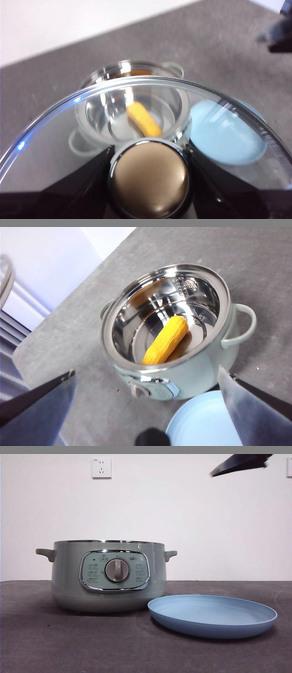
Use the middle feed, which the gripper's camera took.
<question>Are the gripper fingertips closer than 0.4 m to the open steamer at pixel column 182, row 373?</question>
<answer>yep</answer>
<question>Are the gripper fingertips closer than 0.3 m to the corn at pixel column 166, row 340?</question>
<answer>yep</answer>
